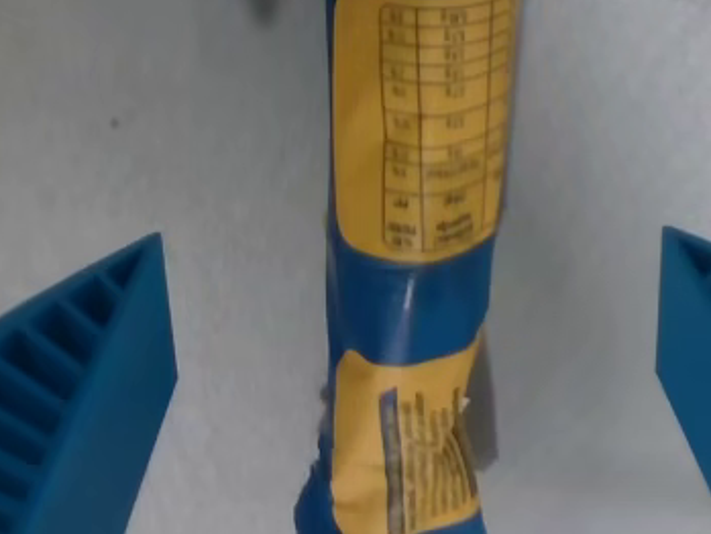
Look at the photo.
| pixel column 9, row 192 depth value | 25.5 centimeters |
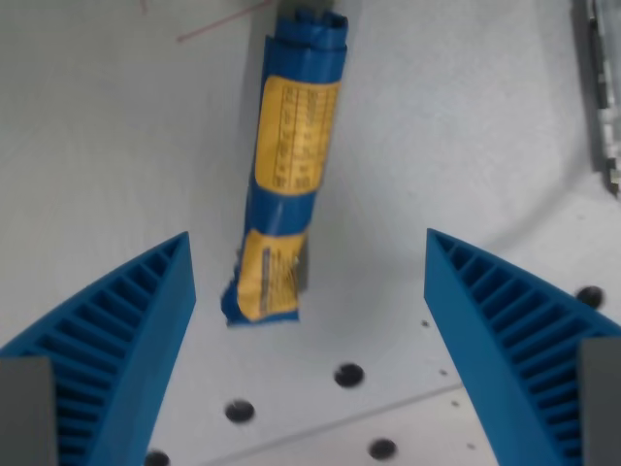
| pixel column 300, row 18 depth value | 23.5 centimeters |
